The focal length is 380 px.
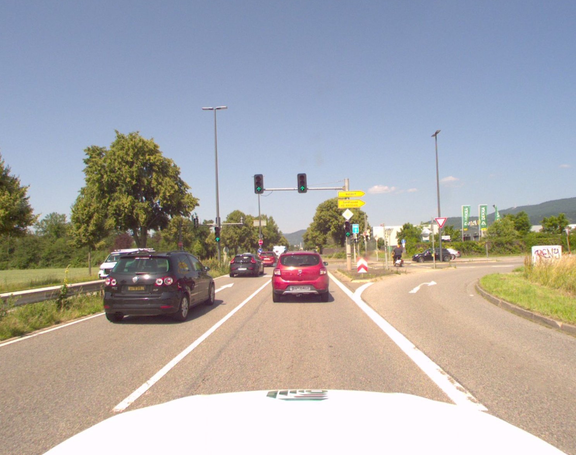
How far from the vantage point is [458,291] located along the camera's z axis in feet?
43.0

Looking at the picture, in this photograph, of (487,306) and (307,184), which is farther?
(307,184)

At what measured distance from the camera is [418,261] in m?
39.0

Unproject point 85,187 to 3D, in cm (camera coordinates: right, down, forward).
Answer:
(-2387, -460, 4497)

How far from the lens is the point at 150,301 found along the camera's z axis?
7392 mm

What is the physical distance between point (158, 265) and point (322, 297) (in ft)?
16.6

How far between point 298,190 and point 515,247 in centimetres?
3852

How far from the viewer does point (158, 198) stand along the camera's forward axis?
45.0 m

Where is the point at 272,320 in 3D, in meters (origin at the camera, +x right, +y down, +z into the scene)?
(-0.34, 2.05, 8.24)

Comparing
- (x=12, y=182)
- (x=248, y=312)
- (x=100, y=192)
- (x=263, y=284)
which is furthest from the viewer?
(x=100, y=192)

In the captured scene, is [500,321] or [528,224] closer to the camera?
[500,321]

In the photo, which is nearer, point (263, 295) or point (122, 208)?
point (263, 295)

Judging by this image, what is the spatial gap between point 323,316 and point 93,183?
42453 millimetres

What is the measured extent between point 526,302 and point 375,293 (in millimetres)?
5040

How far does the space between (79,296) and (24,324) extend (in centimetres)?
430

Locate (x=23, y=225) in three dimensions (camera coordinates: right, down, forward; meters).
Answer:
(-17.62, -0.06, 25.26)

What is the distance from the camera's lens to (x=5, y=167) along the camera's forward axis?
85.0 ft

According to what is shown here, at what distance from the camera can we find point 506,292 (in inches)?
422

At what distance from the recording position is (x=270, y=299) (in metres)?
12.3

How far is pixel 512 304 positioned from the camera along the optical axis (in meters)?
8.96

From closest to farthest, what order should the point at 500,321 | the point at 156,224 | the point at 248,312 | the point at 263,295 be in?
1. the point at 500,321
2. the point at 248,312
3. the point at 263,295
4. the point at 156,224

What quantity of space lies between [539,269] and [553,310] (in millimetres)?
7506

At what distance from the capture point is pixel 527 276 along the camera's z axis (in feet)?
50.1
